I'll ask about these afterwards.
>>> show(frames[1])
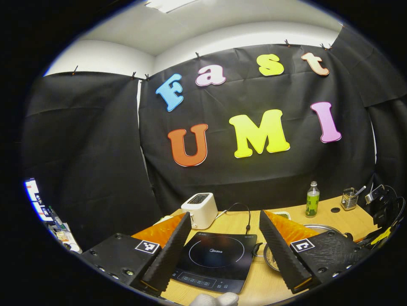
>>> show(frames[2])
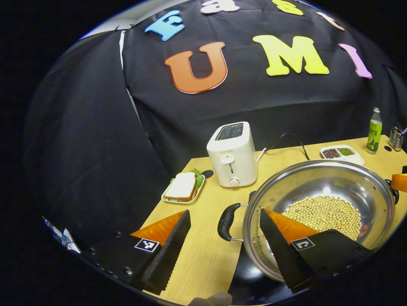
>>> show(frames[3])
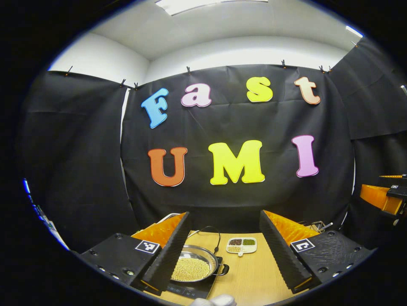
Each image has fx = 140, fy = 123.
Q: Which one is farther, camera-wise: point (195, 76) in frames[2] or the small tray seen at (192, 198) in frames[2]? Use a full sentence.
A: Checking point (195, 76) in frames[2] against the small tray seen at (192, 198) in frames[2], the farther from the camera turns out to be point (195, 76) in frames[2].
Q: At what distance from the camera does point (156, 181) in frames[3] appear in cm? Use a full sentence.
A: Point (156, 181) in frames[3] has a depth from the camera of 90.4 centimeters.
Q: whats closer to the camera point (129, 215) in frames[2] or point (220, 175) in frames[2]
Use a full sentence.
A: When point (129, 215) in frames[2] and point (220, 175) in frames[2] are compared by distance to the camera, the closer is point (220, 175) in frames[2].
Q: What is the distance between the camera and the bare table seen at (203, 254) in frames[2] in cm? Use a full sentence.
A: The bare table seen at (203, 254) in frames[2] has a depth from the camera of 20.6 centimeters.
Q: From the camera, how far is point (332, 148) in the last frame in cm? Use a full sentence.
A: The range from the camera to point (332, 148) in the last frame is 57.4 centimeters.
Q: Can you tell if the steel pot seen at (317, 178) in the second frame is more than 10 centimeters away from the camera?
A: yes
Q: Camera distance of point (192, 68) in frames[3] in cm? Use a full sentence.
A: Seen from the camera, point (192, 68) in frames[3] lies at a depth of 95.9 centimeters.
